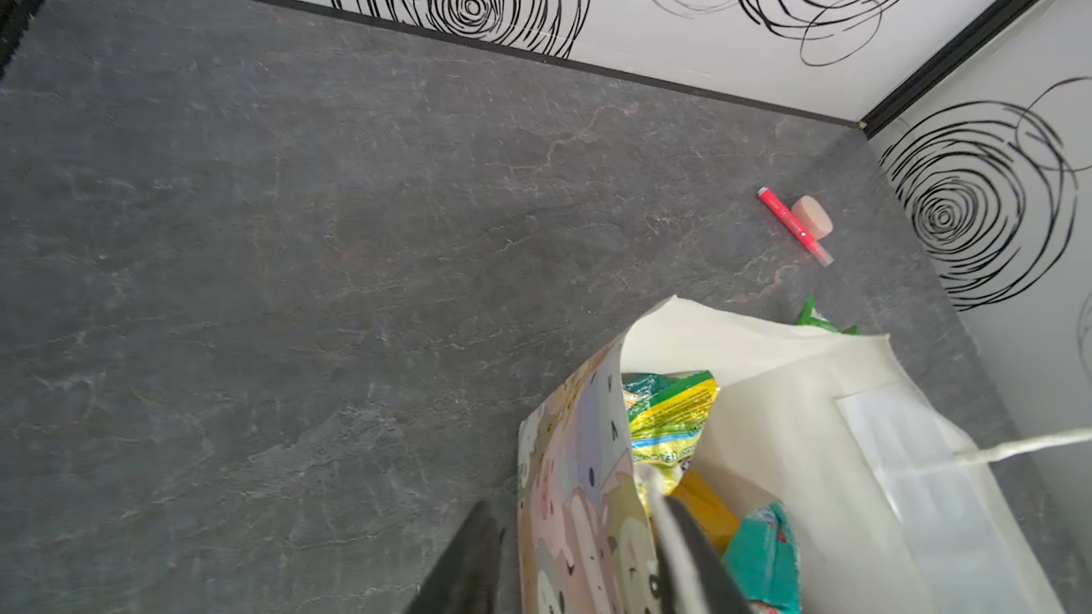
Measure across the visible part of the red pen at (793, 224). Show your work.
Real size ≈ 13.5 cm
Opposite edges: (760, 188), (829, 264)
Apparent size = √((829 - 760)² + (264 - 188)²) = 103 px
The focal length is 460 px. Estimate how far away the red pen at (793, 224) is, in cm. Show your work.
Distance = focal length × real size / apparent size = 460 × 13.5 / 103 = 60.3 cm
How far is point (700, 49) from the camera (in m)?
0.699
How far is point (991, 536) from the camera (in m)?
0.196
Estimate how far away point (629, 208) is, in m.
0.553
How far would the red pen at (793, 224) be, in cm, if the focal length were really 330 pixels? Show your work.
Distance = focal length × real size / apparent size = 330 × 13.5 / 103 = 43.3 cm
